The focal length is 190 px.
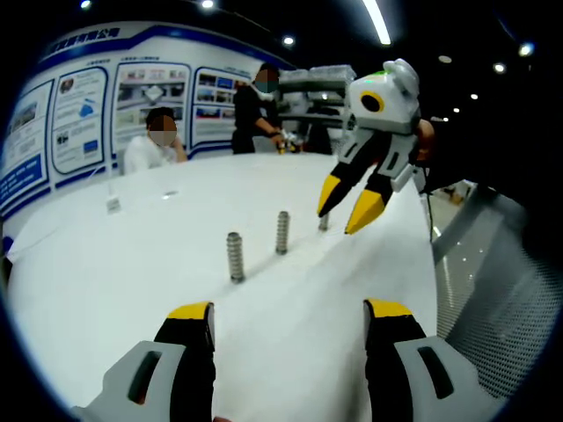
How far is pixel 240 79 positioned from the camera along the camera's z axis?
2044 mm

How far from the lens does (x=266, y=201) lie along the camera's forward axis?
0.42 meters

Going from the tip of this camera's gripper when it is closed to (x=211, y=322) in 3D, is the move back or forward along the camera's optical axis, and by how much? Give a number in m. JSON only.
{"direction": "back", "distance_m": 0.027}

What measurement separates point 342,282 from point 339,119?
2.15 meters

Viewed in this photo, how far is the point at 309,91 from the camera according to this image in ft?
8.22

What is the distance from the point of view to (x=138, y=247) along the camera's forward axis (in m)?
0.21

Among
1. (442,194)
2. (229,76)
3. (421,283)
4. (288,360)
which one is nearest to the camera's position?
(288,360)

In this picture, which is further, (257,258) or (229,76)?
(229,76)

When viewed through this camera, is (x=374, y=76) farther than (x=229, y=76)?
No

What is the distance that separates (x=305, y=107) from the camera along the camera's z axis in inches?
90.48

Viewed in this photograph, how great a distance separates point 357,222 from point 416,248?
0.673 ft

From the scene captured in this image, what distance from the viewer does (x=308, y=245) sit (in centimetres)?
26.9

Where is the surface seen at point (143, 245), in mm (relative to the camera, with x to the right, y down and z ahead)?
(-215, 45, 221)

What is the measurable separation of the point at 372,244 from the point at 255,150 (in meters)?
1.38

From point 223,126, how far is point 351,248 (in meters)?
2.45

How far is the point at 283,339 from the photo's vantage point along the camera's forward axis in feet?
0.43

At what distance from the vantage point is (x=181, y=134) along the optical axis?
1.77 meters

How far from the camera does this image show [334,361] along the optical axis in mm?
112

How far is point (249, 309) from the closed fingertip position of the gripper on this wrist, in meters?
0.07

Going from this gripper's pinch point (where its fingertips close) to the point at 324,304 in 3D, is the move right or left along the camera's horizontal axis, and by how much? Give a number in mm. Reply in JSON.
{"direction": "right", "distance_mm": 35}

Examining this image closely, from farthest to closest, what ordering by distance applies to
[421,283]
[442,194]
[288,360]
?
[442,194] > [421,283] > [288,360]

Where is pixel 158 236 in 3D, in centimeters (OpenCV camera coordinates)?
(-20.6, 3.3, 25.1)

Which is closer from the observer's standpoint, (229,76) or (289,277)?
(289,277)

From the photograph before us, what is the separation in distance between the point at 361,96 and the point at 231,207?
1.022 ft

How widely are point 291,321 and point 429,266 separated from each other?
23.5 cm

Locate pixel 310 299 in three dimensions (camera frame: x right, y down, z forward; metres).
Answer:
(0.025, 0.086, 0.177)

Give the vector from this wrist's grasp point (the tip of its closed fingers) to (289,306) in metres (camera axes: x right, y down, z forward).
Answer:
(0.001, 0.030, 0.052)
